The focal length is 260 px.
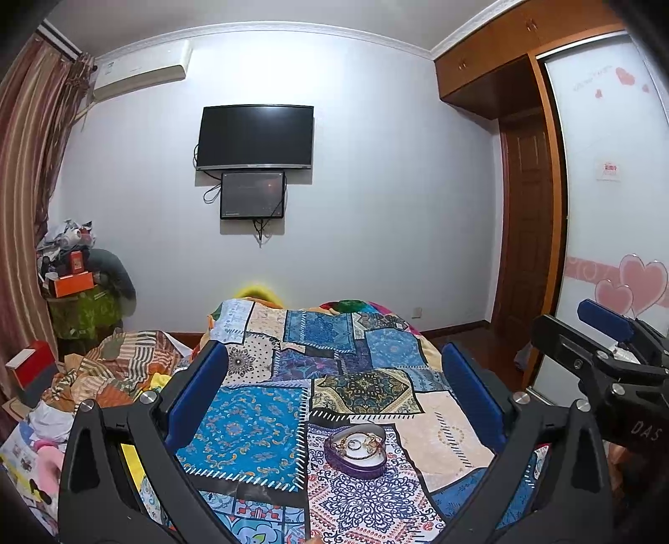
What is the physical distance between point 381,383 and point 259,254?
1249 millimetres

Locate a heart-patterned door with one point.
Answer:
(614, 251)

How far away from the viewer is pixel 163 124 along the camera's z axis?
4.073 ft

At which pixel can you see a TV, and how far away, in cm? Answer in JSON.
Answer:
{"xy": [257, 135], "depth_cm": 136.8}

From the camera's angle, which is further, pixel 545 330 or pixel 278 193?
pixel 278 193

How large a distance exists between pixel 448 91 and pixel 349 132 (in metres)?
0.94

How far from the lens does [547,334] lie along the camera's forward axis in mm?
89

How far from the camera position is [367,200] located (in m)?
1.69

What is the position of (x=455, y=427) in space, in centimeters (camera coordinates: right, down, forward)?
(23.5, 30.8, 39.3)

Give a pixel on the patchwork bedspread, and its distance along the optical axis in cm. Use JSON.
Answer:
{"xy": [251, 426], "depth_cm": 38.1}

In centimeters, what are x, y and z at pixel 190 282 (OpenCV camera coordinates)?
(-94.4, 8.4, 148.8)

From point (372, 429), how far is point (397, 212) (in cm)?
158.8

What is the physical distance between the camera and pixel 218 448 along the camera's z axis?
309 millimetres

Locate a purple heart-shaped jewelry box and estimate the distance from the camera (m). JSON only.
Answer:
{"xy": [355, 449], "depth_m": 0.326}

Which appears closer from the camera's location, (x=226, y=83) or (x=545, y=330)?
(x=545, y=330)

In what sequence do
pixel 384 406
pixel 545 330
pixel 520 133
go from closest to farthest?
pixel 545 330 → pixel 384 406 → pixel 520 133

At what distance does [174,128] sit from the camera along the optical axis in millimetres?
1274

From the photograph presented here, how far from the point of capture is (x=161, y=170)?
51.46 inches

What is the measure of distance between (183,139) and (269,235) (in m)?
0.90

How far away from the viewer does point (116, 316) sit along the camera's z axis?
1.26 m

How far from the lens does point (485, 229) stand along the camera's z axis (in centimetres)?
199.0
